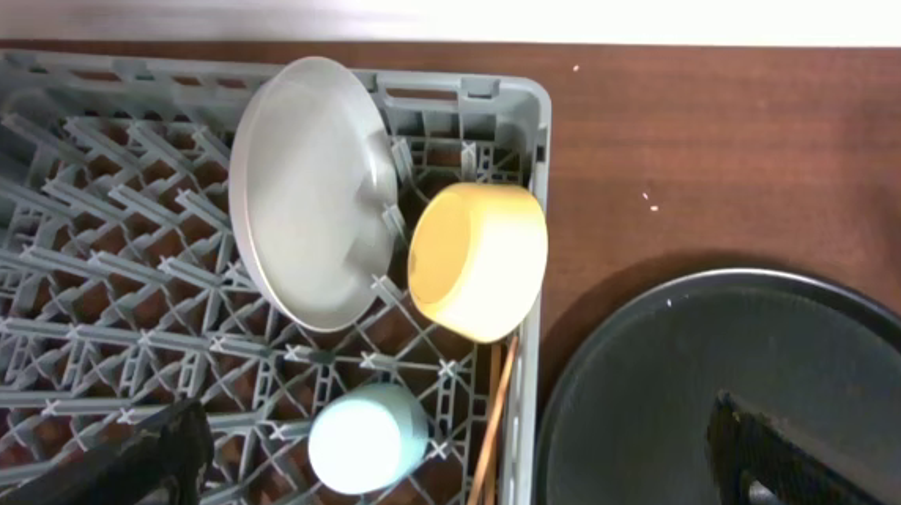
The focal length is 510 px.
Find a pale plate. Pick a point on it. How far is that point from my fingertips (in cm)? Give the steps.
Where the fingertips would meet: at (458, 424), depth: about 9.5 cm
Pale plate: at (312, 195), depth: about 35.8 cm
Ahead = object depth - fingertip depth = 35.8 - 9.5 = 26.3 cm
Right of the fingertips: about -10.4 cm
Down from the fingertips: about -6.7 cm
Total distance = sqrt(ahead^2 + right^2 + down^2) = sqrt(26.3^2 + (-10.4)^2 + (-6.7)^2) = 29.1 cm
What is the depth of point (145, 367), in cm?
42.5
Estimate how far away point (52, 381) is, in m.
0.42
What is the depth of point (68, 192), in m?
0.44
